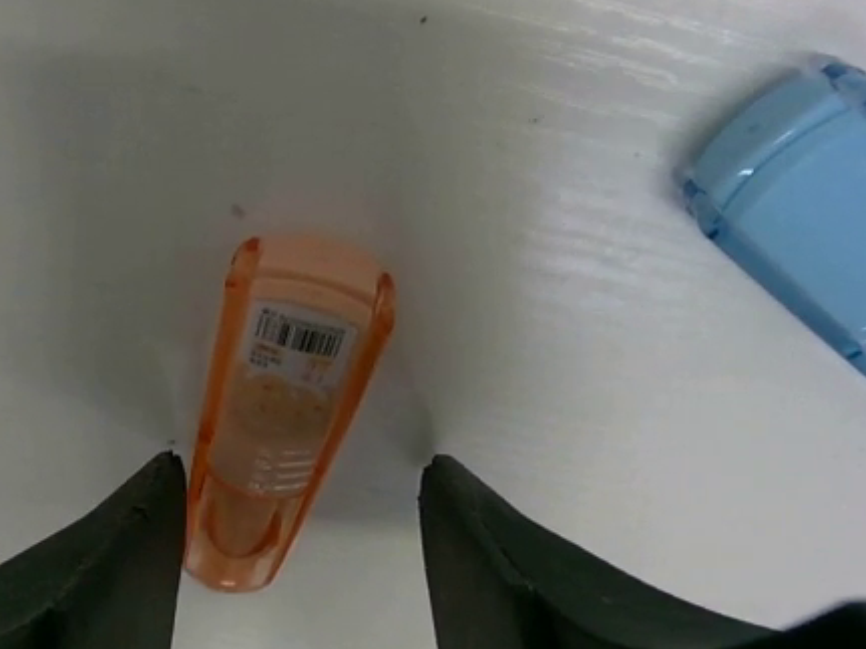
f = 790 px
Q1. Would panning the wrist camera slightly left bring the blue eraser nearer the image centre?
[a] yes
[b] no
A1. b

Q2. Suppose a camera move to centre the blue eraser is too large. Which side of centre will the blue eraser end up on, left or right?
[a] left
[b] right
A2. a

